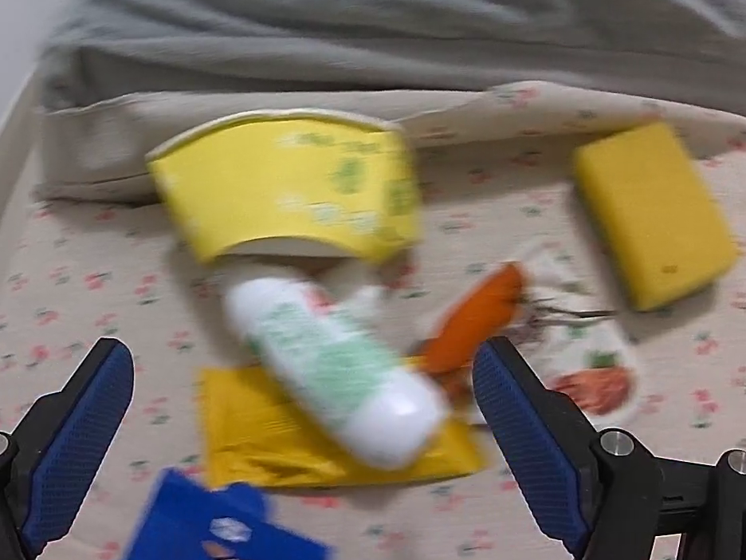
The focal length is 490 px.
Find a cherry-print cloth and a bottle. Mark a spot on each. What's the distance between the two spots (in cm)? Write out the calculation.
Cherry-print cloth: at (715, 362), depth ≈ 16.4 cm
Bottle: at (378, 409), depth ≈ 16.2 cm
Gap across the image ≈ 16.9 cm
Depth gap = 16.4 - 16.2 = 0.2 cm
Total distance = √(gap across the image² + depth gap²) = √(16.9² + 0.2²) = 16.9 cm
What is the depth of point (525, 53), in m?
0.223
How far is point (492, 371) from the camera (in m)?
0.097
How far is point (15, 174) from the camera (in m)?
0.890
